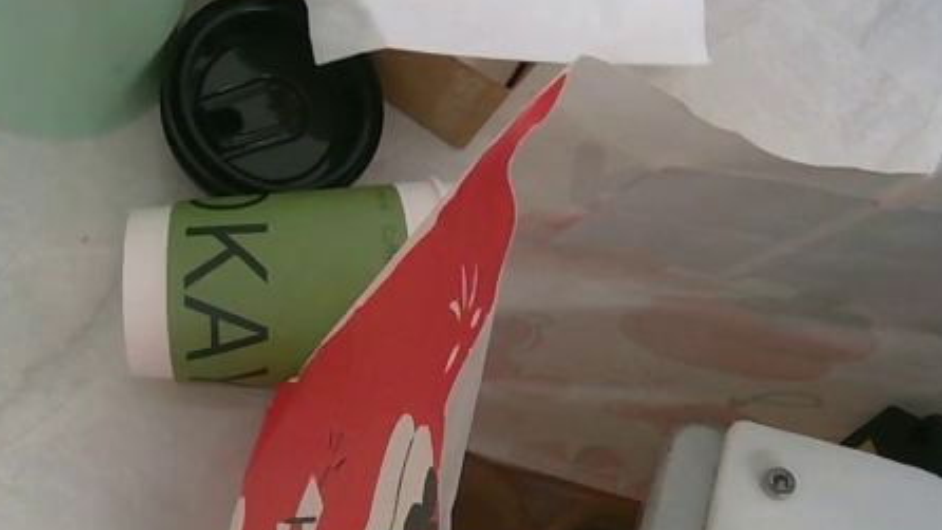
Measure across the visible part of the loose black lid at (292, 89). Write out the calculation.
Real size ≈ 8.7 cm
Endpoints: (161, 101), (376, 82)
Size in pixels = sqrt((376 - 161)^2 + (101 - 82)^2) = 216 px
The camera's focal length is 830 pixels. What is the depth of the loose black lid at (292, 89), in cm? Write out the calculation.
Depth = focal length * real size / size in pixels = 830 * 8.7 / 216 = 33.4 cm
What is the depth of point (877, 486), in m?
0.142
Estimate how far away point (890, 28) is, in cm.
51.3
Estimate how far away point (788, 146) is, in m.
0.460
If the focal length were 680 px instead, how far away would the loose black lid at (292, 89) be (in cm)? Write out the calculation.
Depth = focal length * real size / size in pixels = 680 * 8.7 / 216 = 27.4 cm
